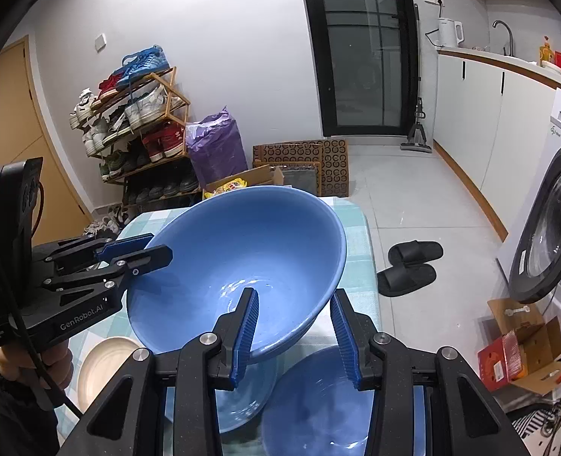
In this image, the depth of point (131, 194) is roughly 1.225 metres.
In this photo, of point (370, 210) and point (236, 350), the more distant one is point (370, 210).
Seen from the camera, point (106, 256) lies at a depth of 0.156 metres.
Straight-line distance, point (131, 194) to point (370, 210): 1.407 metres.
